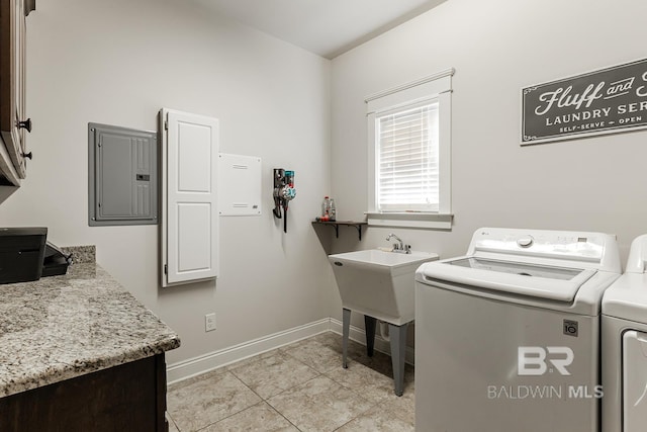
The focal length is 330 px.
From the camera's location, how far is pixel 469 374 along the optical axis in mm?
1382

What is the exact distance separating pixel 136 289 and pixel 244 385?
3.12ft

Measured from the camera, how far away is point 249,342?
8.68 feet

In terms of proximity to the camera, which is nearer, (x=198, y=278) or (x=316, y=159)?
(x=198, y=278)

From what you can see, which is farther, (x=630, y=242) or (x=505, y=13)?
(x=505, y=13)

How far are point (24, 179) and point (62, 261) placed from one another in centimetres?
58

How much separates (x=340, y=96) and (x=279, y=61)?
649 millimetres

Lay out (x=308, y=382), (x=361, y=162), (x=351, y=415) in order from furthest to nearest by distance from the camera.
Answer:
(x=361, y=162)
(x=308, y=382)
(x=351, y=415)

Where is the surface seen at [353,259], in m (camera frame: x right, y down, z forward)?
(0.21, 0.30, 2.28)

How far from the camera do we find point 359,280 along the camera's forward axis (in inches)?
90.3

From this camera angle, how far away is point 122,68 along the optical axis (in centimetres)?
203

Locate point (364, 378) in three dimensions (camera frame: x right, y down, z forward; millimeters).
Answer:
(290, 1152, 2309)

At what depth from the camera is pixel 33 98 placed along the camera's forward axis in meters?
1.74

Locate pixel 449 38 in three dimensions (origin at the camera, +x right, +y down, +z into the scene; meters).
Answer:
(0.88, -1.24, 2.29)

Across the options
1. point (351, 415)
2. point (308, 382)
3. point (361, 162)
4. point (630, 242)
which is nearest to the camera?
point (630, 242)

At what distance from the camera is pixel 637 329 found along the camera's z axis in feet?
3.31

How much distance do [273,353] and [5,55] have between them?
98.8 inches

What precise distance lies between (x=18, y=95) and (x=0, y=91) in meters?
0.34

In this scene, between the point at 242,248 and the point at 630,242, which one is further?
the point at 242,248

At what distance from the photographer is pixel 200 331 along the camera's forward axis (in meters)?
2.38

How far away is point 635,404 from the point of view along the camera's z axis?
1013mm

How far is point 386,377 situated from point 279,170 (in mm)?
1801

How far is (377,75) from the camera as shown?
9.11 feet
